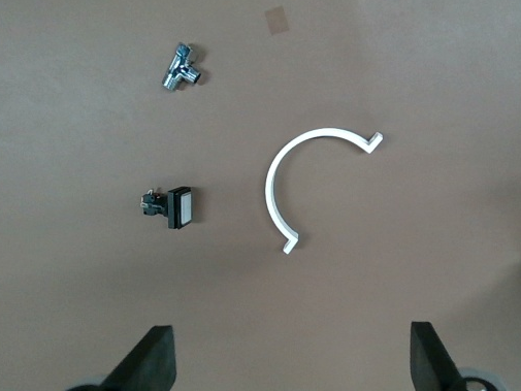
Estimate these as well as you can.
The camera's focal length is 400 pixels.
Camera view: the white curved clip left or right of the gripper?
Right.
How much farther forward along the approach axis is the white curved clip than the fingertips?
13.6 inches.
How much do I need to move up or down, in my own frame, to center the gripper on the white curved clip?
3.0 inches up.
